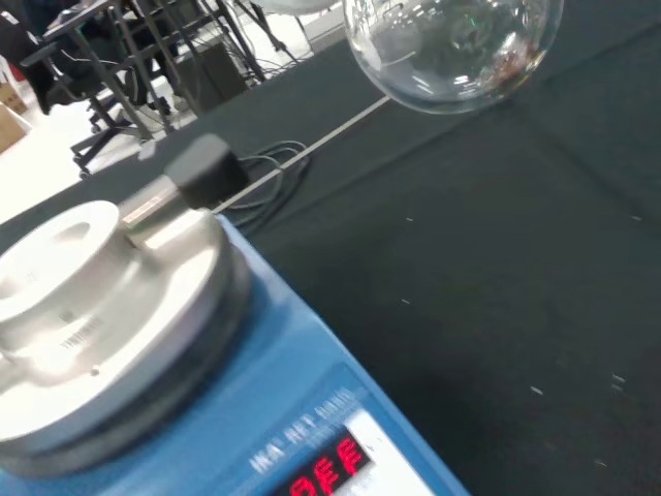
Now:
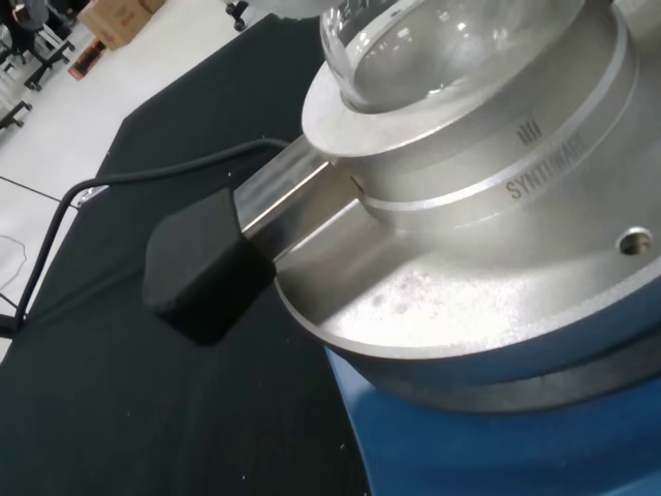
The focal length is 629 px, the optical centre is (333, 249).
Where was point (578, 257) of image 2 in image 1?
[77, 380]
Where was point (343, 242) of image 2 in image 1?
out of view
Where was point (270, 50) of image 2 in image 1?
hidden
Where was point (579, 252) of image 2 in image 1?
[79, 378]
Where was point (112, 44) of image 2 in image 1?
out of view
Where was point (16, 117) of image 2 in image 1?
out of view
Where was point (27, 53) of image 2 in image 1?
out of view
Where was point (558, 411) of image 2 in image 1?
[80, 470]
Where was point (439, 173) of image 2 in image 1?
[22, 335]
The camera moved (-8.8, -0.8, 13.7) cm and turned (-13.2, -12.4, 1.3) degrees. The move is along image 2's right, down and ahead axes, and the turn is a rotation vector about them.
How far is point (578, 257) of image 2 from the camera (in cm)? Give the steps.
In image 1: (77, 380)
Lens distortion: small
Without the rotation = (77, 380) rotated by (13.2, 12.4, -1.3) degrees = (230, 233)
Parallax in x = 230 - 578 = -348 px
Pixels from centre = 230 - 333 = -103 px
Depth = (focal length · move right - pixels from centre · move ahead) / parallax = (629 · (-8.8) - (-103) · 13.7) / (-348) = (-5535.2 - (-1411.1)) / (-348) = -4124.1 / (-348) = 11.9 cm
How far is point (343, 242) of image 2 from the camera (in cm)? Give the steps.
In image 1: out of view, so can't triangulate
Depth by eye ≈ 16.6 cm
